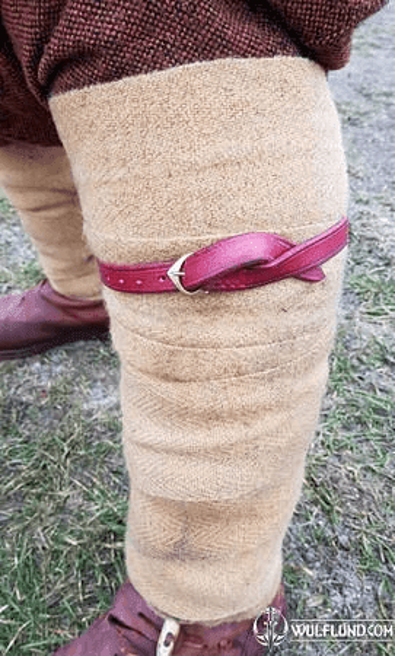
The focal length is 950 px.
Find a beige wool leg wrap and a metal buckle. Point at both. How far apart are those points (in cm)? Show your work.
Beige wool leg wrap: pixel (212, 346), depth ≈ 50.9 cm
Metal buckle: pixel (178, 274), depth ≈ 49.7 cm
Gap in the image plane ≈ 4.2 cm
Depth gap = 50.9 − 49.7 = 1.2 cm
Straight-line distance = √(gap in the image plane² + depth gap²) = √(4.2² + 1.2²) = 4.4 cm
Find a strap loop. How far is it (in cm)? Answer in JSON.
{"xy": [232, 264], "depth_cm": 48.7}
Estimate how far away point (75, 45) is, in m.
0.474
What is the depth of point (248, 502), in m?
0.566
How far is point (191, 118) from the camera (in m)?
0.484
